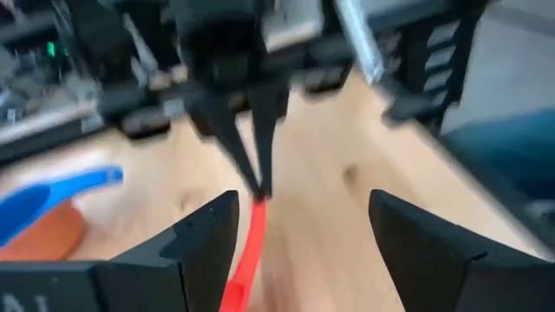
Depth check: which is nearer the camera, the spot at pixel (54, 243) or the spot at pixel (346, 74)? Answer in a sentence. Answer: Looking at the spot at pixel (54, 243) and the spot at pixel (346, 74), what sits nearer the lens is the spot at pixel (346, 74).
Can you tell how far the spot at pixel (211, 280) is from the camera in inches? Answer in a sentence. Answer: Relative to the camera, the spot at pixel (211, 280) sits at a depth of 3.0 in.
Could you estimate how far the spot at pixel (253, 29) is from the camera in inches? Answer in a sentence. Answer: Looking through the camera, the spot at pixel (253, 29) is about 7.1 in away.
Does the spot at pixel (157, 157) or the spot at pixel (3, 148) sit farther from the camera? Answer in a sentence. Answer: Between the spot at pixel (157, 157) and the spot at pixel (3, 148), the greater distance from the camera belongs to the spot at pixel (3, 148).
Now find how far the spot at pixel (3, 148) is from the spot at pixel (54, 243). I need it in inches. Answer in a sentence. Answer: The spot at pixel (54, 243) and the spot at pixel (3, 148) sit about 13.9 in from each other.
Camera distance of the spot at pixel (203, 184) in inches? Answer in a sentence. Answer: Judging by eye, the spot at pixel (203, 184) is 12.1 in from the camera.
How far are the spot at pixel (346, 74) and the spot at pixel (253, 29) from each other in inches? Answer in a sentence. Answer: From the spot at pixel (346, 74) to the spot at pixel (253, 29) it is 3.2 in.
